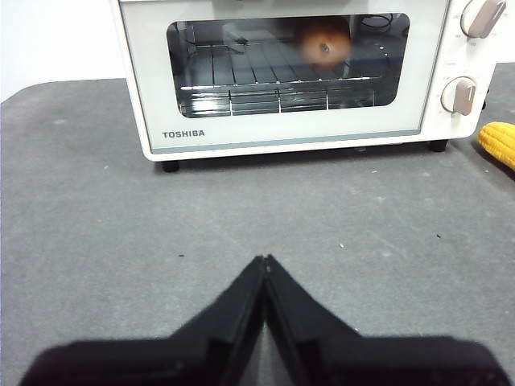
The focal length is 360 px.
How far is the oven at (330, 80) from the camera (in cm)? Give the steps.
Real span ≈ 35.5 cm
Edge pixels: (127, 80), (490, 80)
Span in pixels = 490 - 127 = 363 px
Depth = focal length × real span / span in pixels = 360 × 35.5 / 363 = 35.2 cm
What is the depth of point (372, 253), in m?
0.29
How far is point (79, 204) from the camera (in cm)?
35.8
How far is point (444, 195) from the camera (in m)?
0.36
